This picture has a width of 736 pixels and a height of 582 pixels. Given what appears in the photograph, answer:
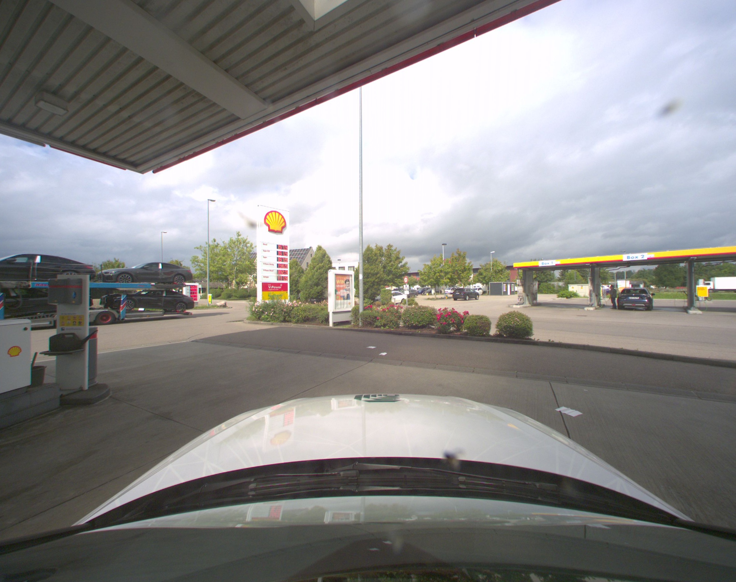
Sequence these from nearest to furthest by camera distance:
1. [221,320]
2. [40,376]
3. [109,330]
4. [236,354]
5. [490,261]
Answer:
[40,376] < [236,354] < [109,330] < [221,320] < [490,261]

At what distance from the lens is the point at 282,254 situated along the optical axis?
18.1 meters

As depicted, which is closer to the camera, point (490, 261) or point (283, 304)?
point (283, 304)

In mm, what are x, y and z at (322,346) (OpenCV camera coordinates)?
(-1462, 1632, 7980)

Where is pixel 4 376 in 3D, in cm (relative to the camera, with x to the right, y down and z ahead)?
(-430, 101, 321)

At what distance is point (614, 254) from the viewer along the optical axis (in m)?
19.2

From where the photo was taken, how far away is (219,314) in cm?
2193

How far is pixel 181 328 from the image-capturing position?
1346cm

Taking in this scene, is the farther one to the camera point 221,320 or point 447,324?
point 221,320

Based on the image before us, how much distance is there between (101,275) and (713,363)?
24377 millimetres

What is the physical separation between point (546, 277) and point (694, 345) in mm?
72203

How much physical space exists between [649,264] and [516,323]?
19.0 m

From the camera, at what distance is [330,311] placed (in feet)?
43.7

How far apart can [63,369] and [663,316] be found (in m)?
23.2

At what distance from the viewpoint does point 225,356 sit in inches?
284

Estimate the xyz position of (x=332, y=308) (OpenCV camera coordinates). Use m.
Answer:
(-1.96, 0.89, 13.19)

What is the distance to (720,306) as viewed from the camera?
2103cm

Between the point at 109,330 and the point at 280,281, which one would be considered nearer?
the point at 109,330

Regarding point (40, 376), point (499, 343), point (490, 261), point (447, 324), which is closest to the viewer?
point (40, 376)

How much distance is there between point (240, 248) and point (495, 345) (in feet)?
218

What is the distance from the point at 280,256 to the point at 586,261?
21157mm

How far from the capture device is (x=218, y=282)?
78214 mm

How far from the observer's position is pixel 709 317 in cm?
1420
